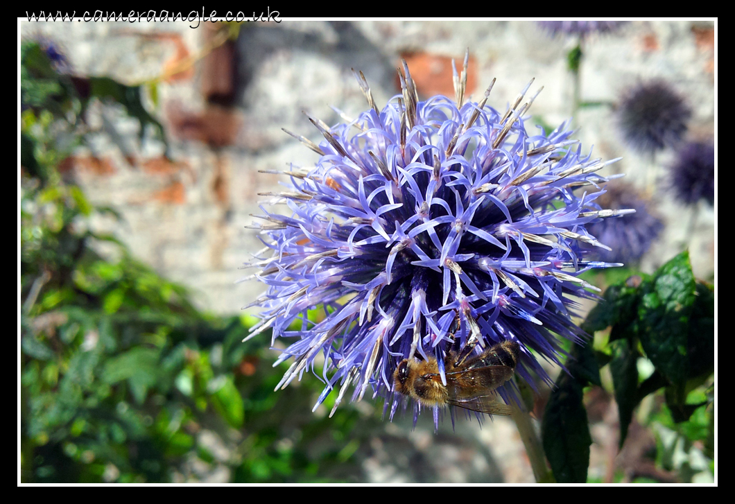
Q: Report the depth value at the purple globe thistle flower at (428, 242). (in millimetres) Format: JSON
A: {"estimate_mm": 73}
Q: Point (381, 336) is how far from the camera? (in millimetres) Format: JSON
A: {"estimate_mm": 69}
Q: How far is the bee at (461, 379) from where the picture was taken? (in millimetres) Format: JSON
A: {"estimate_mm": 69}
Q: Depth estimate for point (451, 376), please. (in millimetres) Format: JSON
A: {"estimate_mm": 70}
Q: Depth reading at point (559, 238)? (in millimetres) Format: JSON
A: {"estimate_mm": 68}
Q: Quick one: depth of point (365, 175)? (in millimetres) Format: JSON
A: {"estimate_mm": 74}
